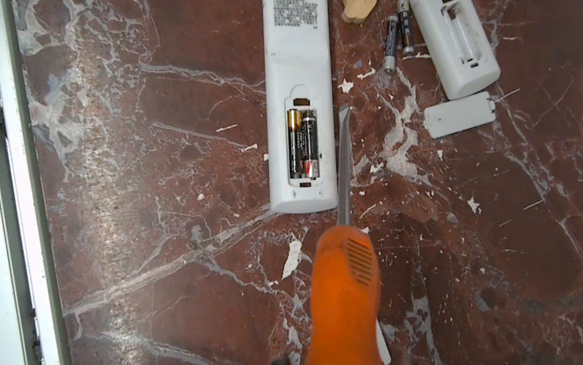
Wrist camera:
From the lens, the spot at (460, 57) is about 28 centimeters away.
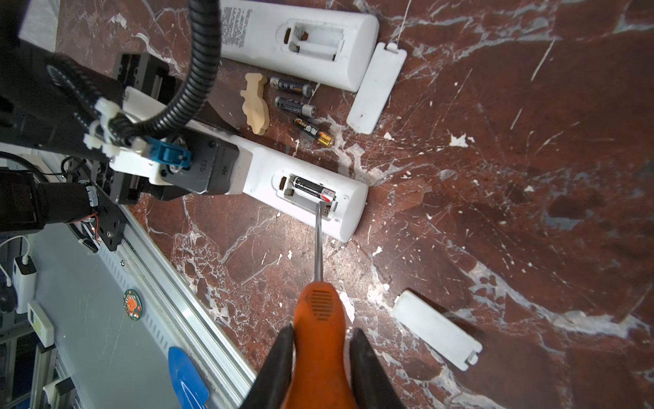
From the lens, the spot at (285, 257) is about 24 centimeters away.
